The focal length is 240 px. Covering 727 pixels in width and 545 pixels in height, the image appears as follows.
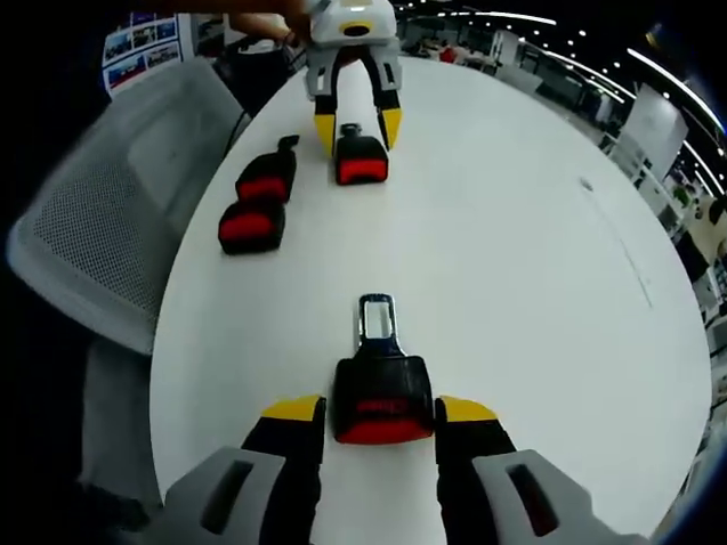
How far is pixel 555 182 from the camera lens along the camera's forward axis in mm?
287

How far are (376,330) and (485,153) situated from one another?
0.321m

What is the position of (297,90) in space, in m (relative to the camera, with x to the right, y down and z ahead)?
(-0.173, -0.471, 0.479)

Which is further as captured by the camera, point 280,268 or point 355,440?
point 280,268

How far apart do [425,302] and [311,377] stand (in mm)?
94

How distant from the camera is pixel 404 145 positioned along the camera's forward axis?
294 mm

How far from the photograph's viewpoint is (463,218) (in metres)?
0.218

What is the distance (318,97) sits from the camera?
0.202m

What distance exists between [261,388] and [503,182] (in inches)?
13.31

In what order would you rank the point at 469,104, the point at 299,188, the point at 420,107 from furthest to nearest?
the point at 469,104, the point at 420,107, the point at 299,188

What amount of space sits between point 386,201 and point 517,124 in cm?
50.9

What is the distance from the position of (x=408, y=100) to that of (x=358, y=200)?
37.1 centimetres

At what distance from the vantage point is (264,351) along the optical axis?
14.8 centimetres

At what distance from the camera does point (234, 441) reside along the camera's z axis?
112mm

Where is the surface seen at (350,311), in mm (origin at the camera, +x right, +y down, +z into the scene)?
(-9, 27, 165)

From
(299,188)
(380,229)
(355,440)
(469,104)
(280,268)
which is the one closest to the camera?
(355,440)

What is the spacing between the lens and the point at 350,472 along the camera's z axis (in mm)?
108

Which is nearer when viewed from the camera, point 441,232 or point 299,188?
point 441,232

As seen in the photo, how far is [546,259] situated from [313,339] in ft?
0.759

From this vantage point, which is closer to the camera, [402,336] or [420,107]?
[402,336]

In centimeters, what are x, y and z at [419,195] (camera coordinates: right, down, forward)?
(5.6, -7.8, 23.3)

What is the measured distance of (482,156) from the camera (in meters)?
0.295

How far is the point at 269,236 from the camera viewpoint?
0.571ft
